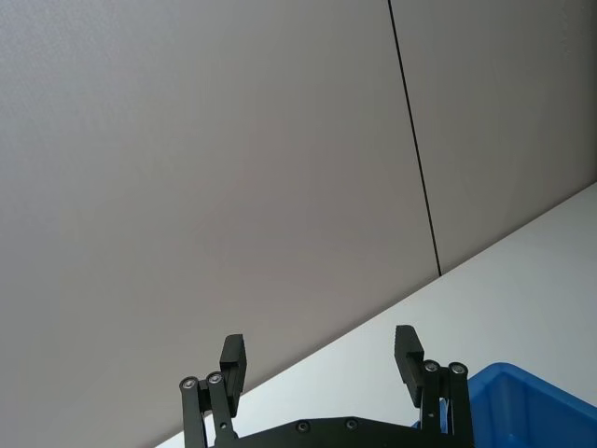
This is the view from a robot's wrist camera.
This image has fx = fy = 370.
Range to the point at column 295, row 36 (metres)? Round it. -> 0.41
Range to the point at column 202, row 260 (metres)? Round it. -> 0.40
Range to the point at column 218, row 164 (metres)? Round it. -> 0.39
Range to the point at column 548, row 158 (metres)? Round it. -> 0.64
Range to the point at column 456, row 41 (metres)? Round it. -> 0.51
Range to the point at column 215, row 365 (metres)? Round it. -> 0.43
